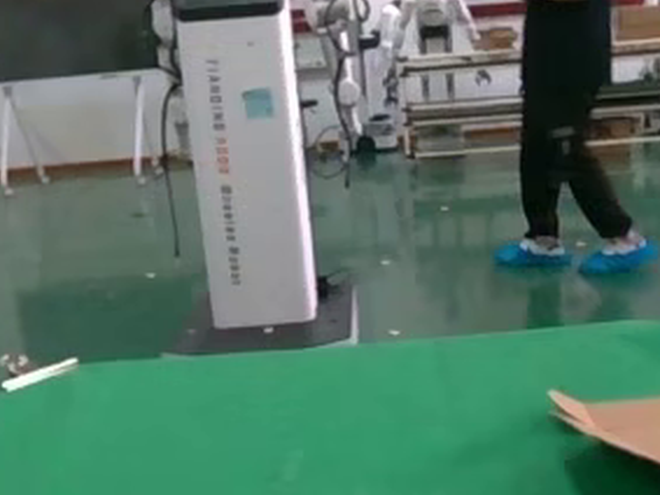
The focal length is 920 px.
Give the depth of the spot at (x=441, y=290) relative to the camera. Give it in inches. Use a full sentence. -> The spot at (x=441, y=290) is at a depth of 138.9 in.
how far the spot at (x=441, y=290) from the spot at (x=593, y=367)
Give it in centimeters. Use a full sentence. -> The Euclidean distance from the spot at (x=441, y=290) to the spot at (x=593, y=367) measures 270.8 cm.
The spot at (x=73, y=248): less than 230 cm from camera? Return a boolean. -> False
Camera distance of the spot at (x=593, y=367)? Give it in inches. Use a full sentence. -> The depth of the spot at (x=593, y=367) is 32.6 in.
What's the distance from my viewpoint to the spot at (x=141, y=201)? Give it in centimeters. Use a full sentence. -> The camera is separated from the spot at (x=141, y=201) by 565.3 cm.
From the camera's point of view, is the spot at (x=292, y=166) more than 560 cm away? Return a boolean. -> False
